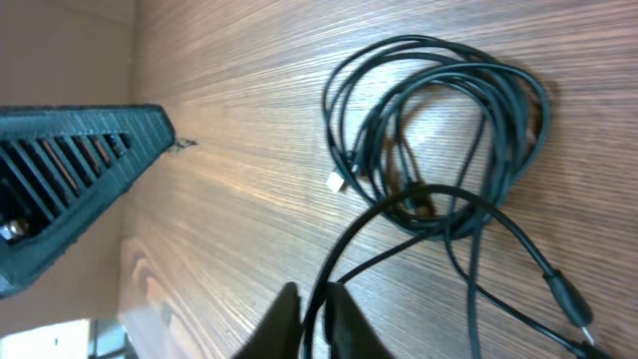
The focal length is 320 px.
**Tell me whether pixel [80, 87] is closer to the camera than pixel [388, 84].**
No

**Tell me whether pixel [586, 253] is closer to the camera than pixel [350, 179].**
Yes

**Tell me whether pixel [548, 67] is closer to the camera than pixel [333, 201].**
Yes

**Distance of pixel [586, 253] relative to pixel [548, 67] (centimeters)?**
About 9.3cm

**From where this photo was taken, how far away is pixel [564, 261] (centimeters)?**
About 15.5cm

